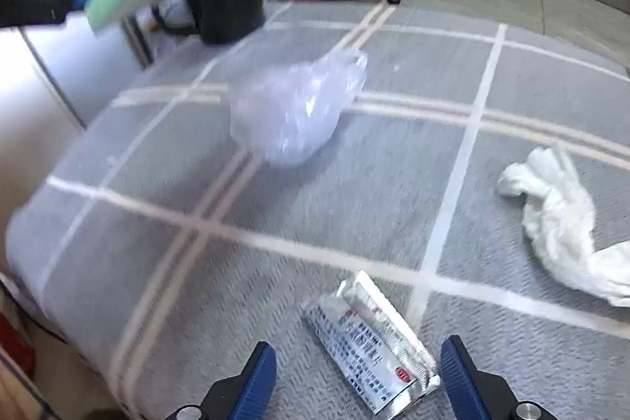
Prompt: Which side of the scrunched white tissue would you tap to send it away from the middle of the picture, left or right?
Response: left

Prompt: If the image were flipped left-to-right, on which side of the scrunched white tissue would the silver foil packet near (374, 345) be, right or left?
Response: right

Prompt: Suppose a robot must pull the grey checked cloth near (182, 250), not push it, so it ends up further off-centre in the image. Which side of the grey checked cloth near (182, 250) should the gripper hold, right or left?
Response: left

